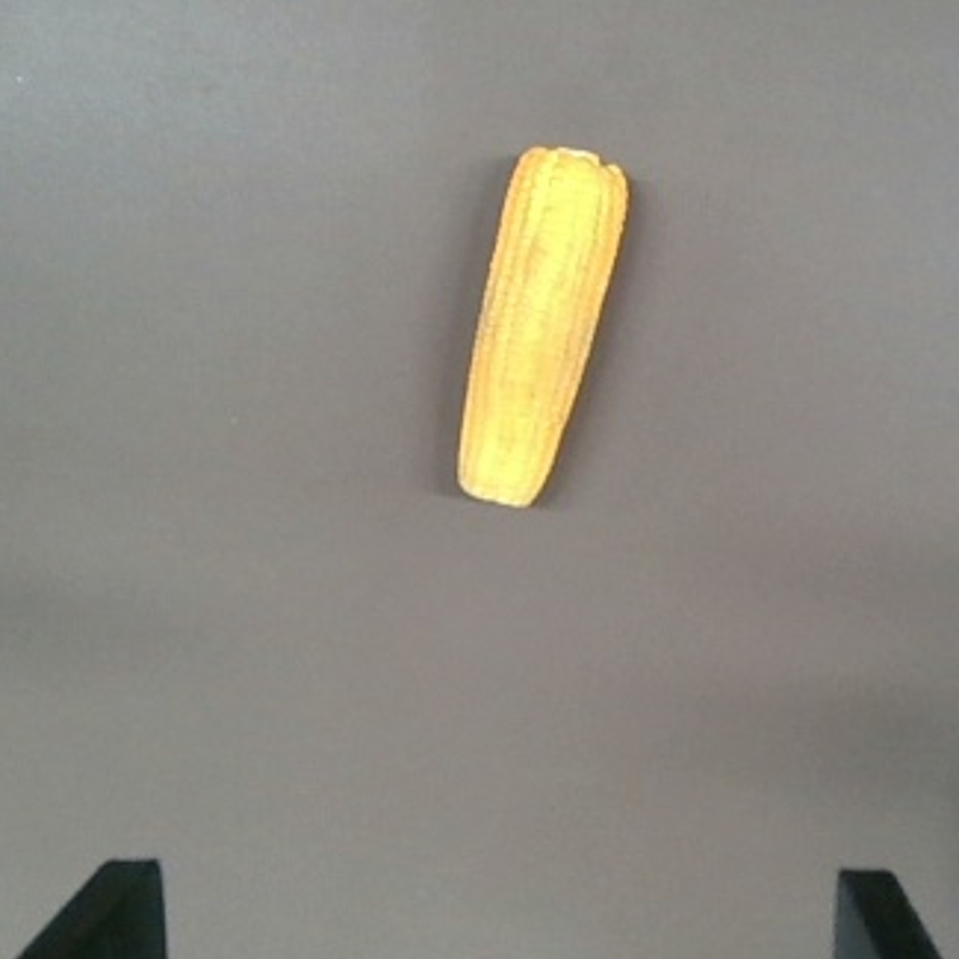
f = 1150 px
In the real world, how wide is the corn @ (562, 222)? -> 47mm
